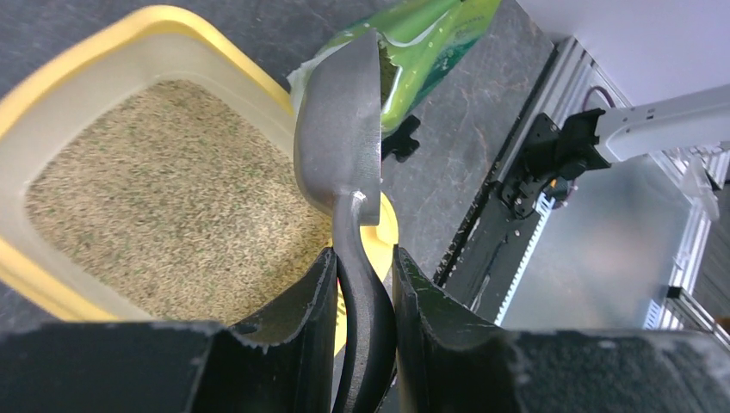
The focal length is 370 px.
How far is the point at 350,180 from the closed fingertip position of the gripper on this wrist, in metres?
0.03

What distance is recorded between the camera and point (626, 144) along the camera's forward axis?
19.32 inches

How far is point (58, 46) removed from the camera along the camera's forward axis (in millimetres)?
391

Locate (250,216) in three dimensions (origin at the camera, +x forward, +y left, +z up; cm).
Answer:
(44.4, 14.4, -1.1)

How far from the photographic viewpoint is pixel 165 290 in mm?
404

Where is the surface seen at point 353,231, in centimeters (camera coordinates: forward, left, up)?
(14.3, 0.7, -0.9)

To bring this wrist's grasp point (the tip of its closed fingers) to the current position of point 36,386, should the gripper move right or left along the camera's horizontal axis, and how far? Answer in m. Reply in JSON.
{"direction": "left", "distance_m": 0.026}

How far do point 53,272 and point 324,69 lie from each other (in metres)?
0.34

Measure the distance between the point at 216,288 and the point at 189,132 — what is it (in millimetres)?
183

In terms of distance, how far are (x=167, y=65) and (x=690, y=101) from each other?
601mm

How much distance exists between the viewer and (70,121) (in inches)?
14.36

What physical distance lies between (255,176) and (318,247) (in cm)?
12.0

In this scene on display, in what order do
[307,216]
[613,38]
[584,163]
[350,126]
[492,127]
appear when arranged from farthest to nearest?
[613,38] > [492,127] > [584,163] > [307,216] > [350,126]

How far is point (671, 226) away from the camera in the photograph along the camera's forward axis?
837 millimetres

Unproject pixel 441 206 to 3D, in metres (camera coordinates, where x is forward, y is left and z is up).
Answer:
(0.580, -0.109, 0.001)

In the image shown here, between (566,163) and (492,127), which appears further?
(492,127)

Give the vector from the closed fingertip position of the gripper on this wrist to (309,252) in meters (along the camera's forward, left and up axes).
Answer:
(0.329, 0.077, -0.039)

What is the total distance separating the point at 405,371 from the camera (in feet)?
0.32

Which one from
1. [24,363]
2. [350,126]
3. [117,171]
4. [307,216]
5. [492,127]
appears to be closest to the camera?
[24,363]

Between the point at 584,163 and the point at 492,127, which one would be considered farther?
the point at 492,127

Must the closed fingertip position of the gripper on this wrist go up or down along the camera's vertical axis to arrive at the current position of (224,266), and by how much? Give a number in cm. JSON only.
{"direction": "down", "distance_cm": 4.9}

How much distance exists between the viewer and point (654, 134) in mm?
460

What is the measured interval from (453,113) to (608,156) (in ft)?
0.76

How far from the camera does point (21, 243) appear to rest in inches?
13.41

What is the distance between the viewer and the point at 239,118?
1.492ft

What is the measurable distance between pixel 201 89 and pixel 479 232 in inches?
17.75

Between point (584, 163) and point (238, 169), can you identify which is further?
point (584, 163)
